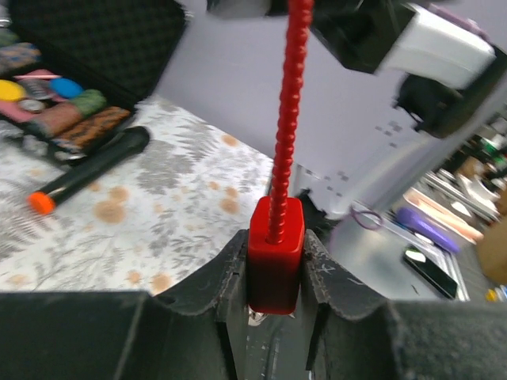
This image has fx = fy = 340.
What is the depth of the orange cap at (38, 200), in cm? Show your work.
Real span ≈ 3.3 cm
Edge pixels: (30, 194), (51, 210)
Apparent span = sqrt((51 - 30)^2 + (210 - 194)^2) = 26 px
Depth = focal length * real span / apparent span = 340 * 3.3 / 26 = 43.2 cm
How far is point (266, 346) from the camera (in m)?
0.510
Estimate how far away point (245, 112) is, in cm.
83.7
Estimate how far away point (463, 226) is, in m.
1.022
